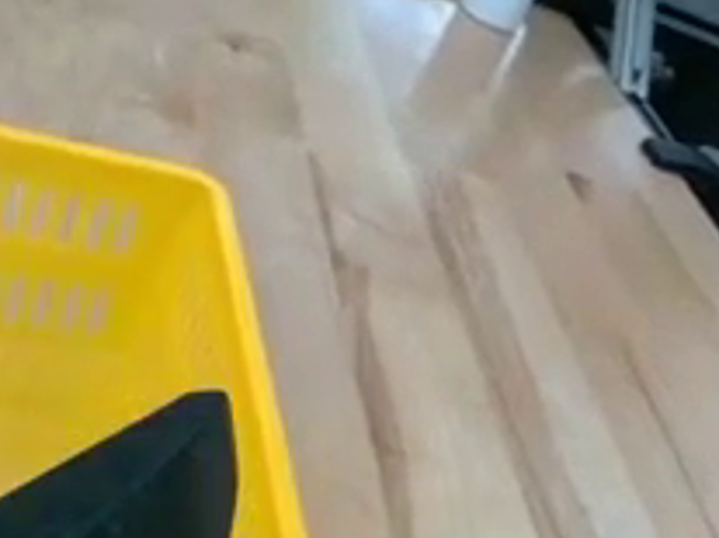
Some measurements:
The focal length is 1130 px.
Q1. What is the depth value of point (189, 411)?
a: 43 mm b: 28 mm c: 103 mm d: 67 mm
A1. c

Q2. Which is further off, point (317, 157) or point (74, 376)?
a: point (74, 376) b: point (317, 157)
A2. b

Q3. Point (498, 269) is how far from the camera?
a: 446 mm b: 877 mm
A3. a

Q4. i need the depth for point (595, 449)
a: 177 mm b: 373 mm c: 1656 mm d: 786 mm
A4. b

Q5. If you measured from the camera, would point (519, 400) or point (203, 303) be closer?
a: point (519, 400) b: point (203, 303)
A5. b

Q6. Measure point (317, 157) to point (498, 269), straight line.
a: 51 mm b: 30 mm c: 18 mm d: 87 mm
A6. d

Q7. How far apart are point (519, 400) and point (189, 411) in real space, point to point?
a: 286 mm b: 151 mm
A7. a

